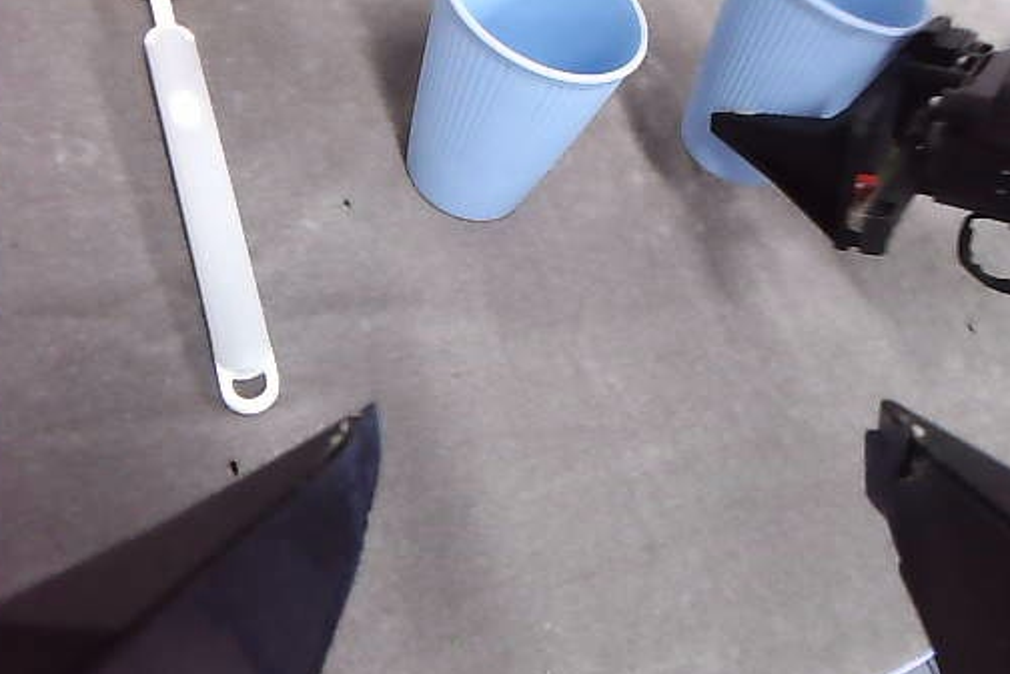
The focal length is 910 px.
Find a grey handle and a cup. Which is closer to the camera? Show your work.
Grey handle: at (213, 221), depth ≈ 33.2 cm
Cup: at (538, 31), depth ≈ 39.7 cm
Depths: 33.2 < 39.7
Closer to the camera: grey handle
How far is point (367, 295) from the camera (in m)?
0.362
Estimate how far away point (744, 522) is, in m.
0.378
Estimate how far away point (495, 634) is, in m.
0.310
